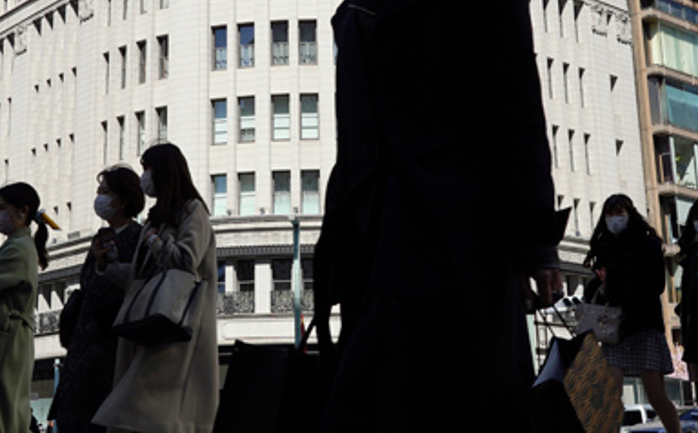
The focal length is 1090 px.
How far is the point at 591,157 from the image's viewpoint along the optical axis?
49.3 m

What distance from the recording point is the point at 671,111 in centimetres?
5370

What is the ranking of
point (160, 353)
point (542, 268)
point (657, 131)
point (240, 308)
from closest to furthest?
point (542, 268), point (160, 353), point (240, 308), point (657, 131)

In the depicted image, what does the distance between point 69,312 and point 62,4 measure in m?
44.8

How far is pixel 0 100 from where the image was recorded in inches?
2027

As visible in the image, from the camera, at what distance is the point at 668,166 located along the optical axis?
53180 millimetres

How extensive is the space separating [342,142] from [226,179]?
39.8 meters

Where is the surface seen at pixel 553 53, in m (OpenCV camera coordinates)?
(9.04, -7.26, 48.92)

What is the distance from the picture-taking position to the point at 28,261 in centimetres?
574

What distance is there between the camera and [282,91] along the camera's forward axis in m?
42.2

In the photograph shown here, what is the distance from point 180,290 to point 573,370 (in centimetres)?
180

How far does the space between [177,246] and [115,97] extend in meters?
40.8

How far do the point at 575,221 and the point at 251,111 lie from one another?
15.3 meters

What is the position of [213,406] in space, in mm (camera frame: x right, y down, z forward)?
(-650, 904, 5211)

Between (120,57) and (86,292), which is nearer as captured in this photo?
(86,292)

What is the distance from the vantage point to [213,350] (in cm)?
528

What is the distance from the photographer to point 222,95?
42.5 m

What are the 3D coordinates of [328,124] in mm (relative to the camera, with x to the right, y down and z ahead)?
(-816, -3476, 41087)

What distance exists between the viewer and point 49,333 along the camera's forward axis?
45.7 meters

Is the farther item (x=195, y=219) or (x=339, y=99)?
(x=195, y=219)

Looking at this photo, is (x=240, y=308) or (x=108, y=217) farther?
(x=240, y=308)

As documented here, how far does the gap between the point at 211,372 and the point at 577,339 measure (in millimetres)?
1733

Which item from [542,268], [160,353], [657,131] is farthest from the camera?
[657,131]
